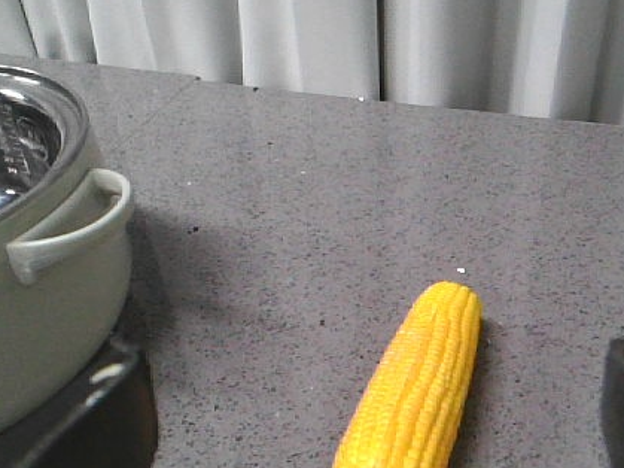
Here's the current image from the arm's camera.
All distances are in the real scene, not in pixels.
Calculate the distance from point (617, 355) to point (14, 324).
0.34 meters.

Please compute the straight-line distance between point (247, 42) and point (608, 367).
0.70 meters.

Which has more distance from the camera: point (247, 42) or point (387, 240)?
Point (247, 42).

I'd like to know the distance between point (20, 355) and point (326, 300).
0.19 meters.

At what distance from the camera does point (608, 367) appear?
0.10 meters.

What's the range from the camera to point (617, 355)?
0.10 meters.

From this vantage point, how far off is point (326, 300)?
0.49 meters.

